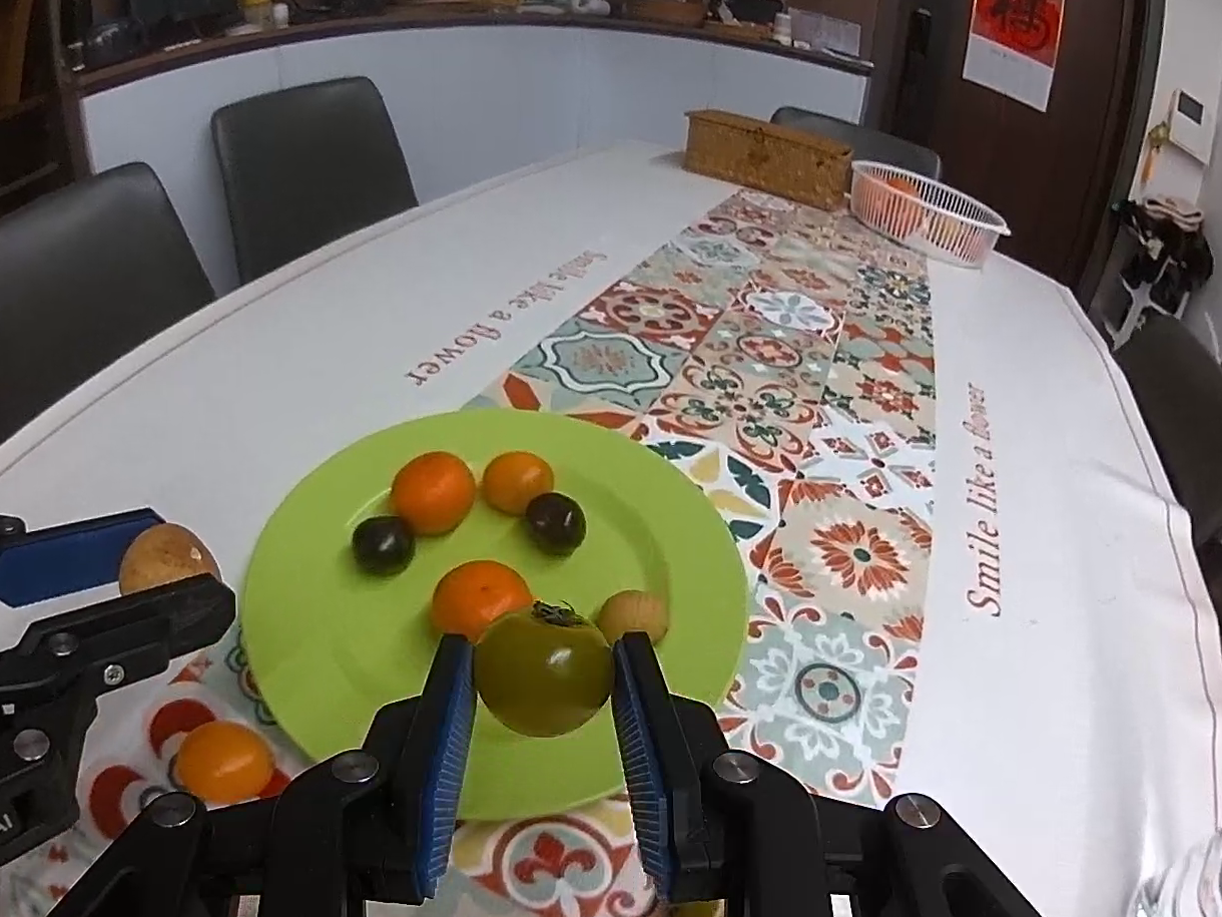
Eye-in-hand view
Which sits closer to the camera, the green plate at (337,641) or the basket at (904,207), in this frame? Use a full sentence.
When the green plate at (337,641) and the basket at (904,207) are compared by distance to the camera, the closer is the green plate.

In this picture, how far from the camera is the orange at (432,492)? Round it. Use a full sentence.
From the lens, the orange at (432,492) is about 0.28 m away.

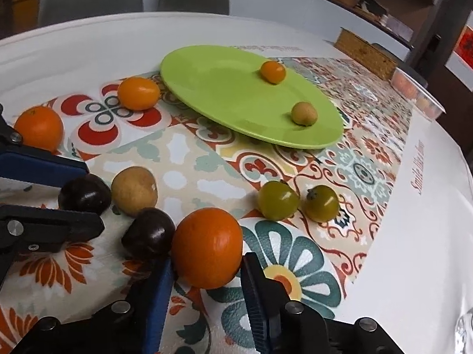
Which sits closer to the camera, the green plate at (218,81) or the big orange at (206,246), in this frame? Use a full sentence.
When the green plate at (218,81) and the big orange at (206,246) are compared by distance to the camera, the closer is the big orange.

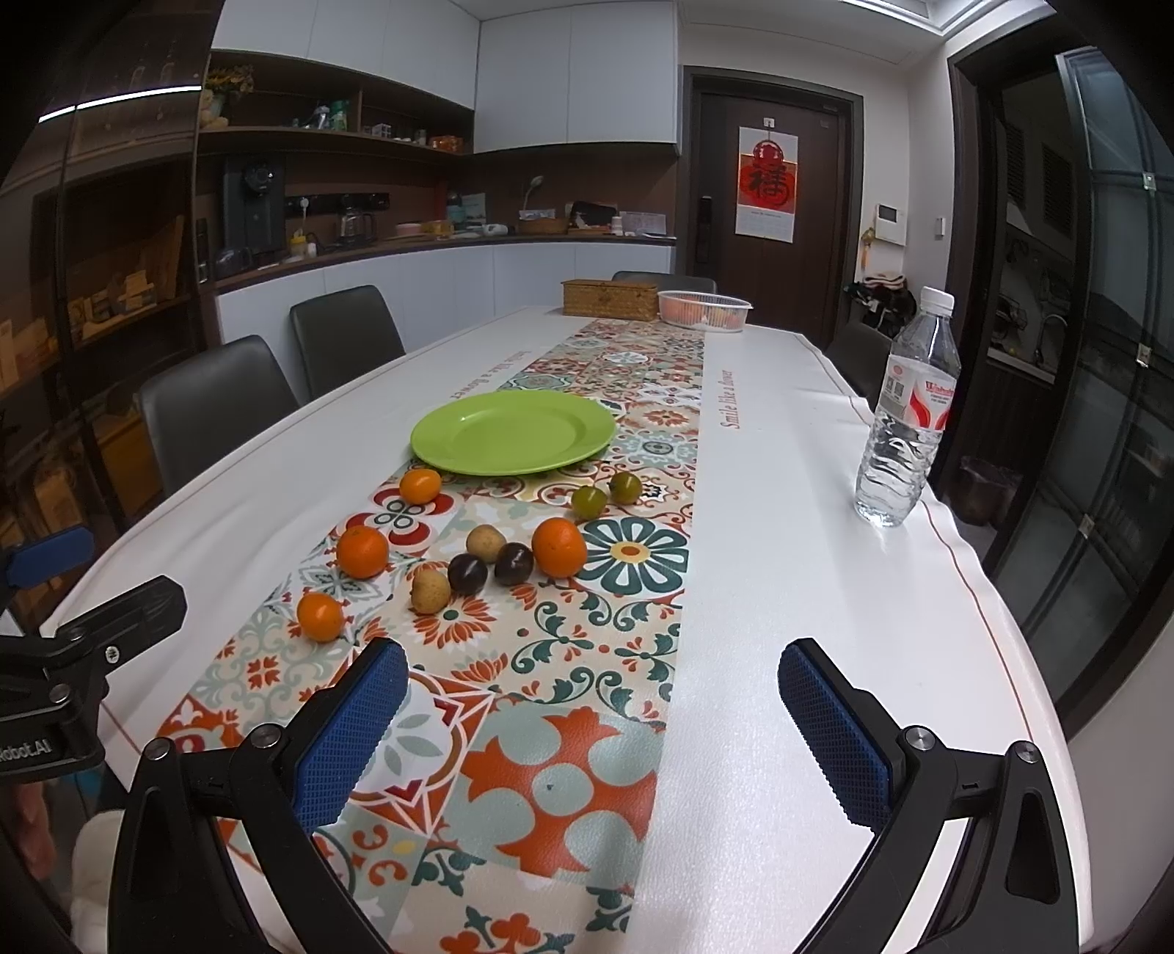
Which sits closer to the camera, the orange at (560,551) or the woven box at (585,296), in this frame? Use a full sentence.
When the orange at (560,551) and the woven box at (585,296) are compared by distance to the camera, the closer is the orange.

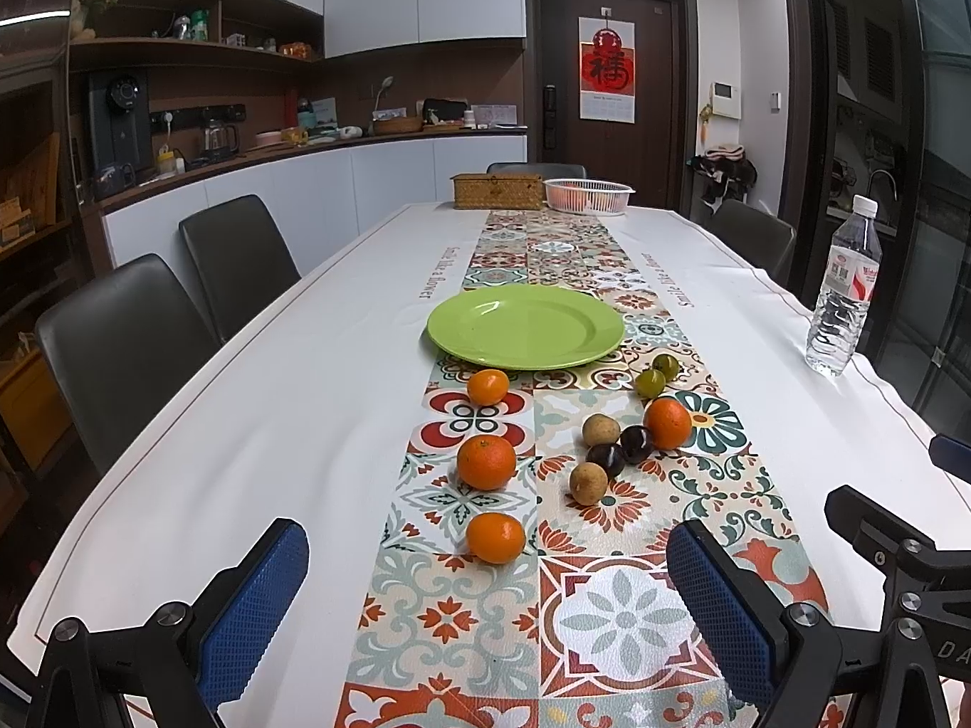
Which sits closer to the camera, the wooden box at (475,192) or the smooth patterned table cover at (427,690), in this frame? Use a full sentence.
When the wooden box at (475,192) and the smooth patterned table cover at (427,690) are compared by distance to the camera, the closer is the smooth patterned table cover.

